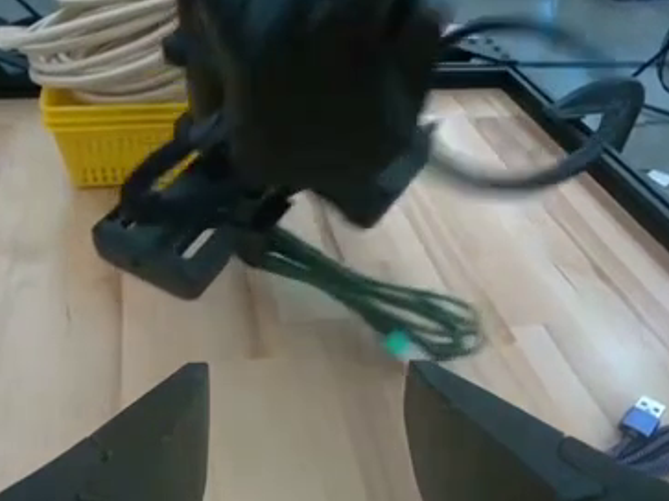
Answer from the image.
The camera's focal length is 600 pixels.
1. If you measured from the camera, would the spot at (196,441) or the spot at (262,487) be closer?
the spot at (196,441)
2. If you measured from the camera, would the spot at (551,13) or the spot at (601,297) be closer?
the spot at (601,297)
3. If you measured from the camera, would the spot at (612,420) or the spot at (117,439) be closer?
the spot at (117,439)
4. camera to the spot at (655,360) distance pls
roughly 379 mm
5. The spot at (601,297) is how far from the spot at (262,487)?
roughly 266 mm
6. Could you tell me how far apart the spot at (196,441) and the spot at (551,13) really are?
roughly 4264 mm
